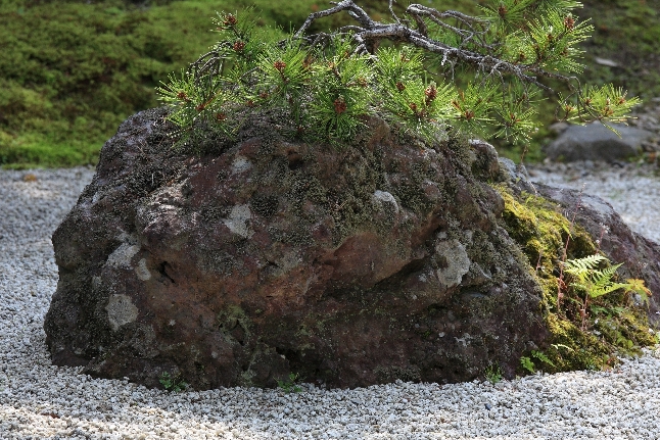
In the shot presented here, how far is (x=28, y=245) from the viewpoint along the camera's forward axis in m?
7.52

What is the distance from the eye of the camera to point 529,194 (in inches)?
227

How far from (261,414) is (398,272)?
111cm

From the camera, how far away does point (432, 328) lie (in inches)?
186

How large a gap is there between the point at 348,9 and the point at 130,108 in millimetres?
6132

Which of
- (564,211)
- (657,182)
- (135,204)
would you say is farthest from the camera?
(657,182)

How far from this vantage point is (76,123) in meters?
10.3

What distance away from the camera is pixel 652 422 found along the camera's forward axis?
4272mm

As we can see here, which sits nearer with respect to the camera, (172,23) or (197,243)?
(197,243)

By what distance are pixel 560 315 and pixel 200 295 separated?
7.25ft

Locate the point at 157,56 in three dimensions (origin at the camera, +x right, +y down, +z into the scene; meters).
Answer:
(-2.38, -2.26, 11.24)

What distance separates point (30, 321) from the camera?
5.61m

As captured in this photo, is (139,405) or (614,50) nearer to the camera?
(139,405)

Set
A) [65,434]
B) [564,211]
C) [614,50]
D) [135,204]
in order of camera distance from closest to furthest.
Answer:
[65,434] < [135,204] < [564,211] < [614,50]

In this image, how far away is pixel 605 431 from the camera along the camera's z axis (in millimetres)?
4163

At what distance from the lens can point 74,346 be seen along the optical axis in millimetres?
4781

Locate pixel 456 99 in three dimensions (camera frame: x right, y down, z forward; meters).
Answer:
(0.67, -0.64, 4.29)

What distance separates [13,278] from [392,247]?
11.6 feet

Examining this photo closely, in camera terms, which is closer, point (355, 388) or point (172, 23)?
point (355, 388)

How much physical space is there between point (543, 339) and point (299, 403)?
154cm

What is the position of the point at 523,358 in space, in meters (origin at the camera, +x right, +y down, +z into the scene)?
(1.14, 0.82, 4.79)

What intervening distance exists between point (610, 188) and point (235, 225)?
6.97 meters

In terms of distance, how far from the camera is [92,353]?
4.72m
